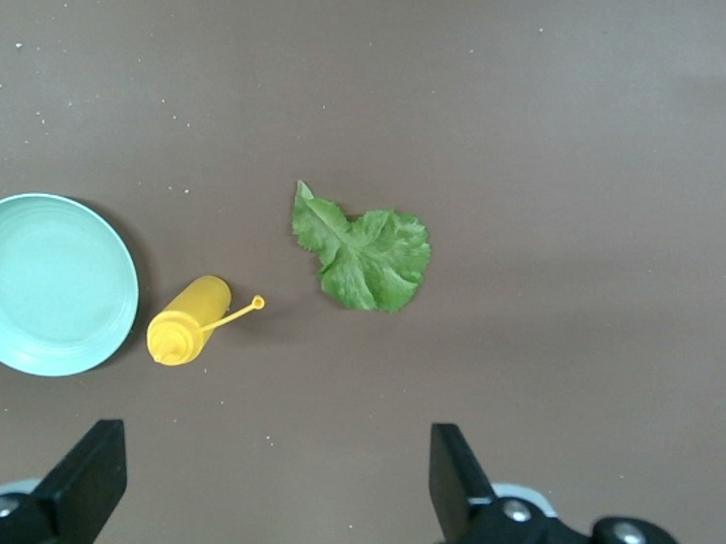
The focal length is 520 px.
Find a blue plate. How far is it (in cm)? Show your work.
Pixel: (42, 278)
Edges: (44, 194), (44, 375)
Size in pixels = 375 - 194 = 181 px
Real size ≈ 19.6 cm
Depth = focal length * real size / size in pixels = 520 * 19.6 / 181 = 56.3 cm
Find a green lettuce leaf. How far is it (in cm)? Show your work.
Pixel: (375, 256)
Edges: (295, 235), (424, 274)
Size in pixels = sqrt((424 - 295)^2 + (274 - 235)^2) = 135 px
Real size ≈ 14.5 cm
Depth = focal length * real size / size in pixels = 520 * 14.5 / 135 = 55.9 cm
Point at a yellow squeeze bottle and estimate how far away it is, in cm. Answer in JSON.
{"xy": [181, 330], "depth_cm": 42.2}
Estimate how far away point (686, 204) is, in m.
0.555
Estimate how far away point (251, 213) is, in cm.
55.7
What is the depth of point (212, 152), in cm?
54.7
